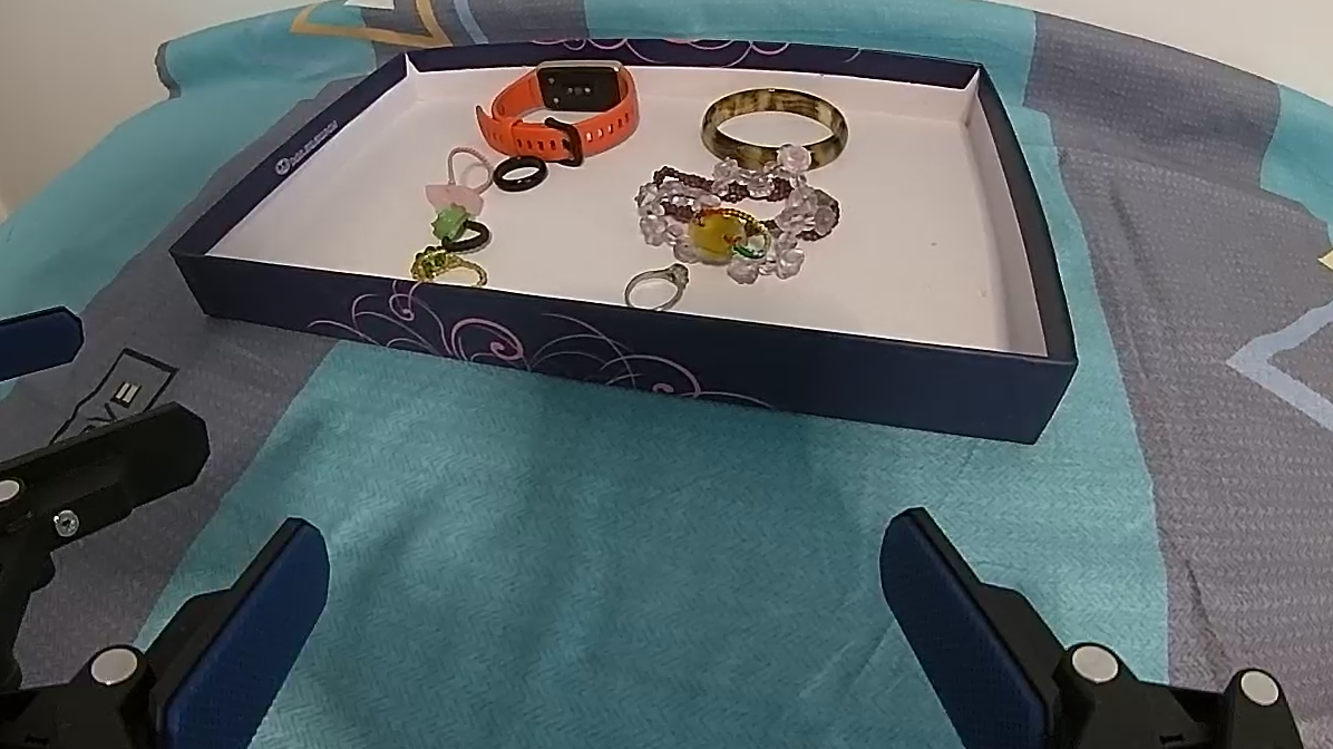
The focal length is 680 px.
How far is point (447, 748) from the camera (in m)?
0.12
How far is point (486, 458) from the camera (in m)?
0.18
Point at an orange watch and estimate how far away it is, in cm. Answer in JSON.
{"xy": [597, 88], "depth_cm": 30.2}
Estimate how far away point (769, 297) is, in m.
0.21
